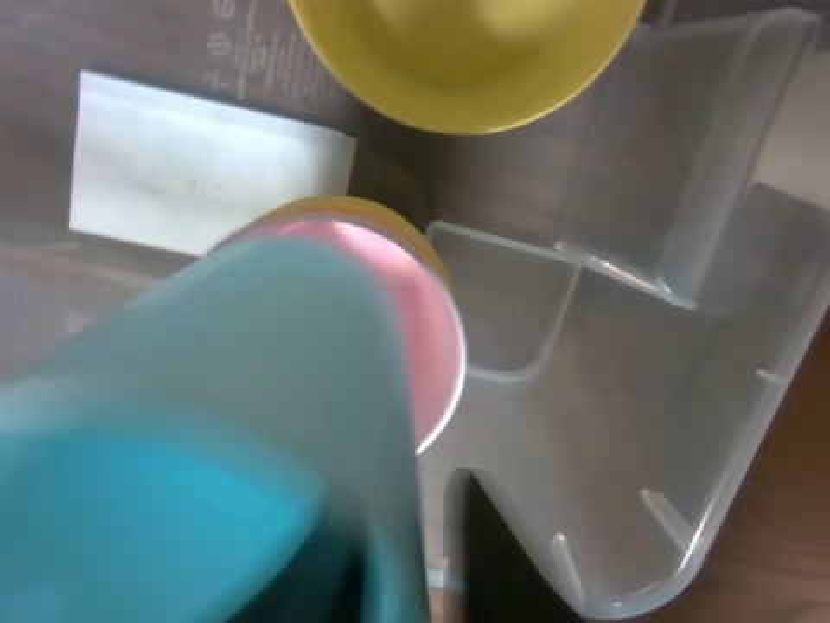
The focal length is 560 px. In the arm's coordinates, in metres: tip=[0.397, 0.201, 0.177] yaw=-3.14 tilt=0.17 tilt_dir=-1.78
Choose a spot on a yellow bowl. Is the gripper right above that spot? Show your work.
Yellow bowl: pixel (462, 66)
Spot straight below the gripper: (398, 281)
Gap right in the image ≈ 0.024 m
Gap up in the image ≈ 0.092 m
Image right, in the arm's axes = (cos(yaw), sin(yaw)) = (cos(-3.14), sin(-3.14)) = (-1.000, -0.002)
Image up, in the arm's axes = (-sin(yaw), cos(yaw)) = (0.002, -1.000)
Move = gap right × image right + gap up × image up = 0.024 × (-1.000, -0.002) + 0.092 × (0.002, -1.000) = (-0.024, -0.092) m
Goal = tip + move = (0.397, 0.201) + (-0.024, -0.092) = (0.373, 0.109) m
Length of the move = √((-0.024)² + (-0.092)²) = 0.095 m
Lined up (within 0.02 m)? 0.095 ≥ 0.02, so no
